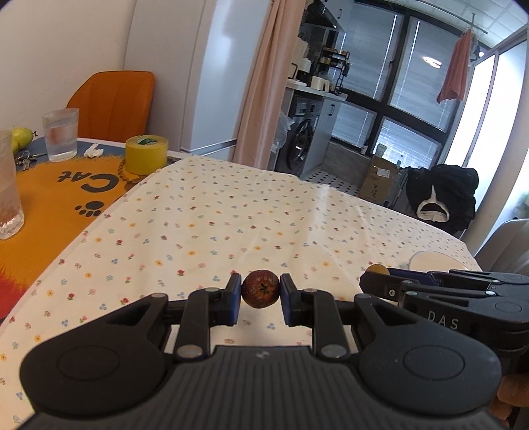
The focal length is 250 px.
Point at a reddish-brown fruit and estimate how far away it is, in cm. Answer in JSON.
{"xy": [260, 293], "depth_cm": 13.7}
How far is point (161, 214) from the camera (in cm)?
28.1
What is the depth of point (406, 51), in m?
1.839
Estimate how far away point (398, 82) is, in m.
2.050
